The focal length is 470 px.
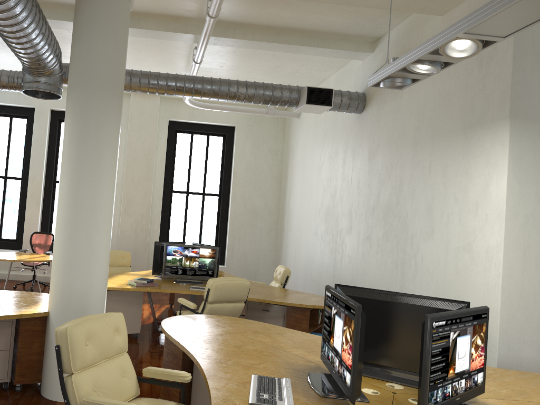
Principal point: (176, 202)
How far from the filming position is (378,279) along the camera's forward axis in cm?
612

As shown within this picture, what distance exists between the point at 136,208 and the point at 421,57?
7.85m

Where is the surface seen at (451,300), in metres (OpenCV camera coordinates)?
(1.71, 0.61, 2.91)

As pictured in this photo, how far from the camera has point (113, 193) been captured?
170 inches

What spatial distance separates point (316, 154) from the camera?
8.79m

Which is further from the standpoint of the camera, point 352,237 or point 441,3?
point 352,237

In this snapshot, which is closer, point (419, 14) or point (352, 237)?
point (419, 14)

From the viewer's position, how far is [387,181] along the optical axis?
6.09 meters

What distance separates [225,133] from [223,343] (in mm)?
8085

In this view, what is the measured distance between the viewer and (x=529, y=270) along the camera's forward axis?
4.06 metres

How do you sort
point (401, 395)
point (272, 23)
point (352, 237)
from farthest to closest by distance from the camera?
point (352, 237) > point (272, 23) > point (401, 395)

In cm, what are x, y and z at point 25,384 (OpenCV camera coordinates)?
(-142, 170, 437)

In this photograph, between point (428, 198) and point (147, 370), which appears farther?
point (428, 198)

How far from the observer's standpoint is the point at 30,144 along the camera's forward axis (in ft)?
35.5

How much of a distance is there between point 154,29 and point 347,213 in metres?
4.00

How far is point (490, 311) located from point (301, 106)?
3659 millimetres

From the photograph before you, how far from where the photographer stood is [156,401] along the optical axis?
290 cm

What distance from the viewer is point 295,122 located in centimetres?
1026

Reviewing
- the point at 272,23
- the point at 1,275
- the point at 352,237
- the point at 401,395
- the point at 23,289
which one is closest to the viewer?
the point at 401,395

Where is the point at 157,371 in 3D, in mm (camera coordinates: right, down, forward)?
(-120, 1087, 3006)

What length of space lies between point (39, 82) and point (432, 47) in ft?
14.5

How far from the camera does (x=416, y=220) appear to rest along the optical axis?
212 inches

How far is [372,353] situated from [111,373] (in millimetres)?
1699
